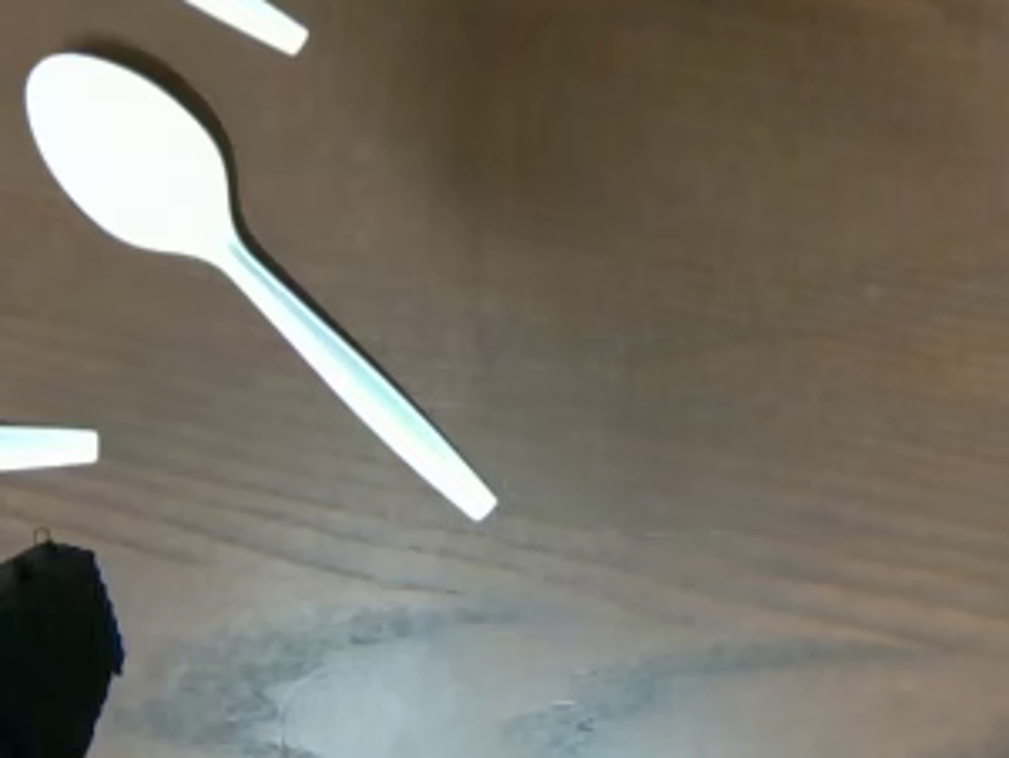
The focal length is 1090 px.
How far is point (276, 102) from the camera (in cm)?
30.6
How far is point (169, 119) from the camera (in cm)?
29.9
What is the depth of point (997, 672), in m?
0.307
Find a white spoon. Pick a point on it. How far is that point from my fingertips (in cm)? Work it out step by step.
Where the fingertips would meet: pixel (595, 609), depth ≈ 9.5 cm
White spoon: pixel (132, 152), depth ≈ 29.7 cm
Forward = object depth − fingertip depth = 29.7 − 9.5 = 20.2 cm
Right of the fingertips ≈ -12.9 cm
Down from the fingertips ≈ -5.3 cm
Total distance = √(forward² + right² + down²) = √(20.2² + (-12.9)² + (-5.3)²) = 24.5 cm
